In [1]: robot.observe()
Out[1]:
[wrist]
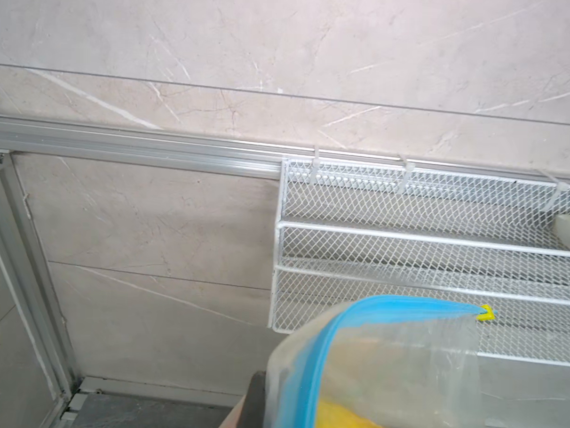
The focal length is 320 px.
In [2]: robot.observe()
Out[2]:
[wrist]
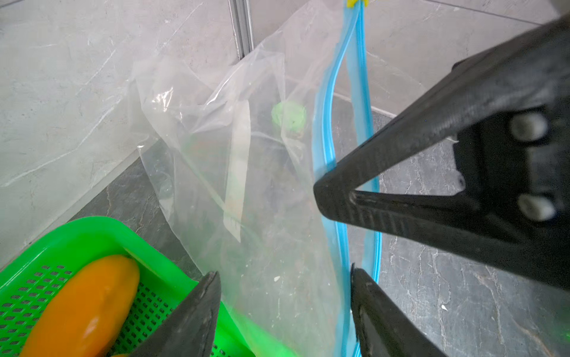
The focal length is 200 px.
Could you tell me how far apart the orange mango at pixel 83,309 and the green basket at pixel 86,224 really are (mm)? 81 mm
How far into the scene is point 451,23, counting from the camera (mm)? 361 mm
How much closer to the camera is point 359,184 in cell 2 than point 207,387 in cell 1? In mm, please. 488 mm
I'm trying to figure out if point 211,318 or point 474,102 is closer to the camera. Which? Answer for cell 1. Point 474,102
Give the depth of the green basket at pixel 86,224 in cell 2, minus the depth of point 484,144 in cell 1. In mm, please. -125 mm
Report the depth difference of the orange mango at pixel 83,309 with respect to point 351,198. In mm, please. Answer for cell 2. 129 mm
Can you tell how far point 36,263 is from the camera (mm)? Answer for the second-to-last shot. 436 mm
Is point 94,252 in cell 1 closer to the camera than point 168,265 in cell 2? No
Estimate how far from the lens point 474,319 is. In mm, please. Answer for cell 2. 263 mm
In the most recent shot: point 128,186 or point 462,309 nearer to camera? Point 462,309
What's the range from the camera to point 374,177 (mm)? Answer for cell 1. 345 mm
